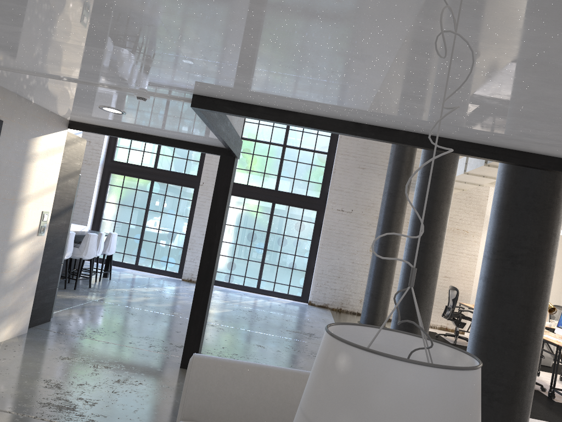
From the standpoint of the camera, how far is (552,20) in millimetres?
1441

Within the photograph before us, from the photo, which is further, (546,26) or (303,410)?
(546,26)

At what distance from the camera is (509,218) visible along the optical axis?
379 centimetres

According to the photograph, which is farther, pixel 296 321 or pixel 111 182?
pixel 111 182

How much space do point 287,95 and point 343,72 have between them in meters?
0.59

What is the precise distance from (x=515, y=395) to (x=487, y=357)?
32 cm

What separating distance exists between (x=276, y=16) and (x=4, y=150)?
3404mm

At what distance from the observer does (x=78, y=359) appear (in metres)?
4.60

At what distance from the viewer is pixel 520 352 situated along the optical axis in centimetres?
366

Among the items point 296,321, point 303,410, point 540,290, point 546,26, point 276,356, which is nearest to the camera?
point 303,410

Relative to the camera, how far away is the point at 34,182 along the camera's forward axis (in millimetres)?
4739

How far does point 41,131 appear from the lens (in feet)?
15.4

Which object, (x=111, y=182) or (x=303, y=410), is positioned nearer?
(x=303, y=410)

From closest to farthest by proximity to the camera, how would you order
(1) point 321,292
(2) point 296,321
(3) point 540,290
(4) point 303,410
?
(4) point 303,410, (3) point 540,290, (2) point 296,321, (1) point 321,292

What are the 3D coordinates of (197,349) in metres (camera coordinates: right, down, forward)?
(-0.84, 1.32, 4.90)

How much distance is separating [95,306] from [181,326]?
1.32 metres

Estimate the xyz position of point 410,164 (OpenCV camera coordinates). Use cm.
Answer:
(265, -110, 995)

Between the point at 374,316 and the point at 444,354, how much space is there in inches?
353

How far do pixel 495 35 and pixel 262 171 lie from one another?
33.7 feet

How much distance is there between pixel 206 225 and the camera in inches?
451

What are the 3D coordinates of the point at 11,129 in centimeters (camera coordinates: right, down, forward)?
(-235, -77, 425)

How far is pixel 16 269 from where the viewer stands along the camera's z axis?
15.5ft

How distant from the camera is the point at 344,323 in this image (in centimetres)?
116
